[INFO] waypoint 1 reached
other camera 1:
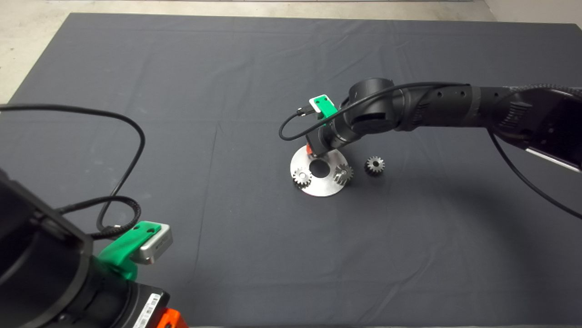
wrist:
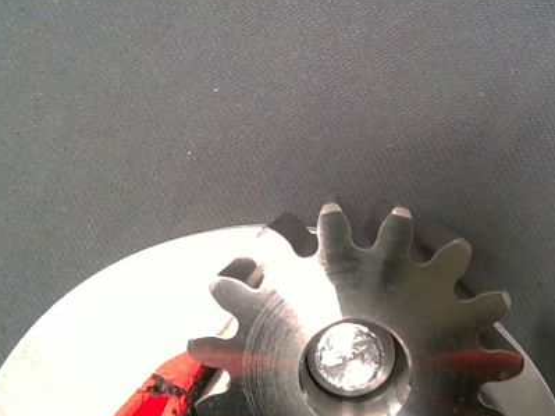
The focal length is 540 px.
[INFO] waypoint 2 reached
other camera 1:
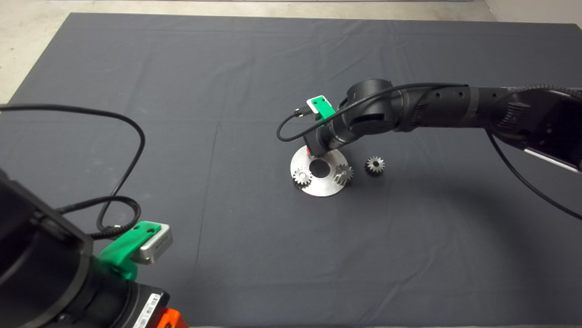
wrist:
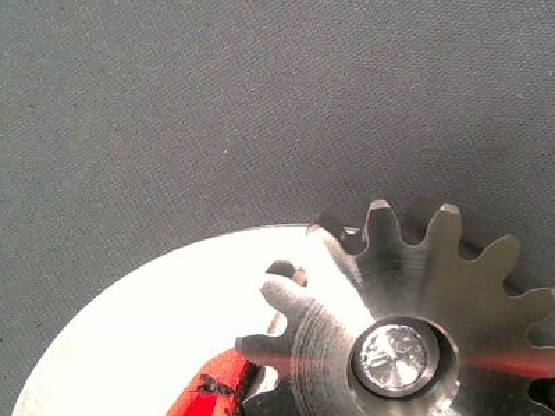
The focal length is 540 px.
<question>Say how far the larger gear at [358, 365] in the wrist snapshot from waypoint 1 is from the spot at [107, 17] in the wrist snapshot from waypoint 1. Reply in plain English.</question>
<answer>I'd say 8.6 cm.</answer>
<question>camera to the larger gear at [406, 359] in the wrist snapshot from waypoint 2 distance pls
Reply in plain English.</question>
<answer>It's 7.6 cm away.</answer>
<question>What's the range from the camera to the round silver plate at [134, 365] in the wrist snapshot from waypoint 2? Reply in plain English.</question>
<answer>About 11.0 cm.</answer>
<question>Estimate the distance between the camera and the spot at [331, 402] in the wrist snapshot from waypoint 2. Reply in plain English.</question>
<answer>Somewhere near 7.6 cm.</answer>
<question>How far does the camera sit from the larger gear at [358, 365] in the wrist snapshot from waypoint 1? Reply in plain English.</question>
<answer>Maybe 7.9 cm.</answer>
